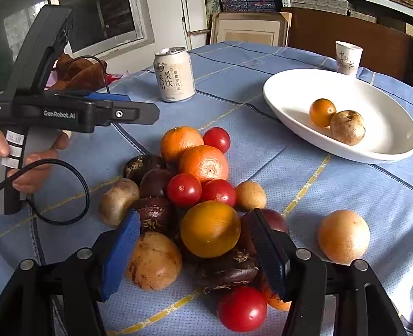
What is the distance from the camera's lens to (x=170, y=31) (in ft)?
4.272

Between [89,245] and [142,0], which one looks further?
[142,0]

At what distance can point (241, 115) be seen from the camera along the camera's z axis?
0.299m

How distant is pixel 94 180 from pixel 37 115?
12.9cm

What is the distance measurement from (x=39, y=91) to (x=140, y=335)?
19.7cm

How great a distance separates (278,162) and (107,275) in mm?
201

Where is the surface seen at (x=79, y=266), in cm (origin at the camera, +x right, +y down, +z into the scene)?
(-4.7, 3.8, 6.2)

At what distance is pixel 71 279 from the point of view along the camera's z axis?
0.179 feet

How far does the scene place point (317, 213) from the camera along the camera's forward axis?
173 millimetres

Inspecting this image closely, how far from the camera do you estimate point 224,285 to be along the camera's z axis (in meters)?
0.113

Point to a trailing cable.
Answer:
(88, 195)

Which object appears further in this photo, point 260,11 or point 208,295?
point 260,11

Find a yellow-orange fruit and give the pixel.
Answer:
[210,229]

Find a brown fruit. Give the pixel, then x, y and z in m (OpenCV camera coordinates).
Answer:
(347, 126), at (0.160, -0.044, 0.198)

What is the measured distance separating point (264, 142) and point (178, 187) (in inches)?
5.51

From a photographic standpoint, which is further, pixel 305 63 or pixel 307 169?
pixel 305 63

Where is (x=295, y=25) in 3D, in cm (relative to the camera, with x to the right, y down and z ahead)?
(59.4, -90.4, 105.1)

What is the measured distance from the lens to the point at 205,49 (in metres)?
0.626

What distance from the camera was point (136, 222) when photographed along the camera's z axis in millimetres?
108

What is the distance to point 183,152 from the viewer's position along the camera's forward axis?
0.209m

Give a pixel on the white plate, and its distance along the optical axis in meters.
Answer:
[376,148], 0.215 meters
